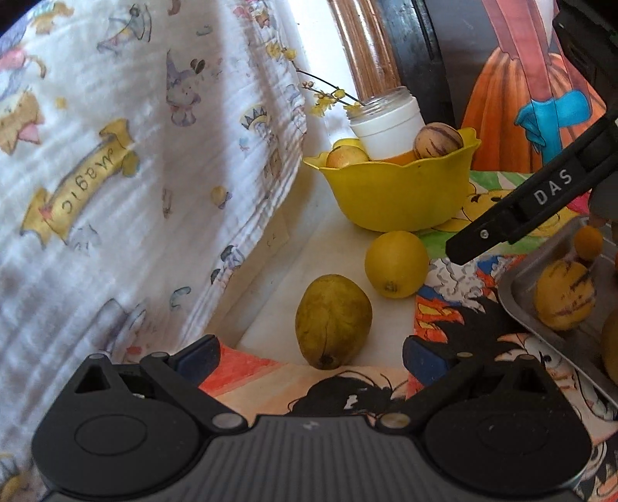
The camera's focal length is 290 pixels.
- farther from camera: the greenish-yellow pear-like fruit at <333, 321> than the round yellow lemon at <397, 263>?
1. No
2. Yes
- 1
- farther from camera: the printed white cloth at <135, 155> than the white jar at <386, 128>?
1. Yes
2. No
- 2
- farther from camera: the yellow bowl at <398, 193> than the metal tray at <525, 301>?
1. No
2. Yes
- 2
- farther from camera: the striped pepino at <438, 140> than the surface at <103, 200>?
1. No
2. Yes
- 2
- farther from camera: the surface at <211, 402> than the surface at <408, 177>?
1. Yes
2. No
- 2
